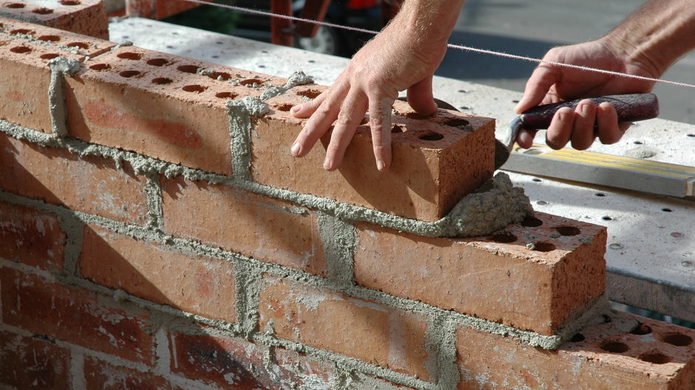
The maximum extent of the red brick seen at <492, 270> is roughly 0.2 m.
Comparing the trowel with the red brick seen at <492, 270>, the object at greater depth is the trowel.
